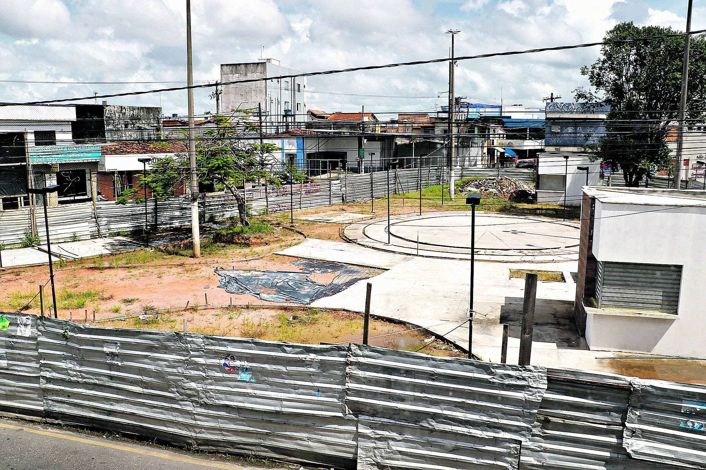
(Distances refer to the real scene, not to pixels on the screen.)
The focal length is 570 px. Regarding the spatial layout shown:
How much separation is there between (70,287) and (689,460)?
66.4ft

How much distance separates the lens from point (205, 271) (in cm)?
2369

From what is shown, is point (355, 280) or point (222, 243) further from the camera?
point (222, 243)

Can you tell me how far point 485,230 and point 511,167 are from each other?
4185 centimetres

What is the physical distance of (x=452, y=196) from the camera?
45.7 metres

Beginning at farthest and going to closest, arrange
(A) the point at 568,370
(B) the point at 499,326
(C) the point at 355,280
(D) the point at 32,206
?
1. (D) the point at 32,206
2. (C) the point at 355,280
3. (B) the point at 499,326
4. (A) the point at 568,370

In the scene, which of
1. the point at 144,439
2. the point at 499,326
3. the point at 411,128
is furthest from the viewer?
the point at 411,128

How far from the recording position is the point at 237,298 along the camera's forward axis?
19.9m

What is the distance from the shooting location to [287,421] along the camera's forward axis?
8703 mm

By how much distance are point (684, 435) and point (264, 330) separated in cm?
1145

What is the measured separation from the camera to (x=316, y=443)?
340 inches

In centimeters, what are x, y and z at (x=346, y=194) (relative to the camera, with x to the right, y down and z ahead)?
(-50, -328, 4612)

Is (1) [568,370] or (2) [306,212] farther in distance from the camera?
(2) [306,212]

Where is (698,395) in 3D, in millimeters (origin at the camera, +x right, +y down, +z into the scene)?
(4389, 2032, 7223)

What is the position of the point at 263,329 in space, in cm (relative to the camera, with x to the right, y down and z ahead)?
(-261, 275, 1659)

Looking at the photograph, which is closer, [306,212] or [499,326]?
[499,326]

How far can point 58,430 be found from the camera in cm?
985

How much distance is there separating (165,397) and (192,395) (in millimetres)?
513

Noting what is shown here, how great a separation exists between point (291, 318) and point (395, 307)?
141 inches

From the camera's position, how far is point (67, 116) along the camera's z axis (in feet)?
141

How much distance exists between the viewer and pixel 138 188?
3125cm

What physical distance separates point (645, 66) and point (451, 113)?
12.9 meters

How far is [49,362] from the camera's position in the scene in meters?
9.97
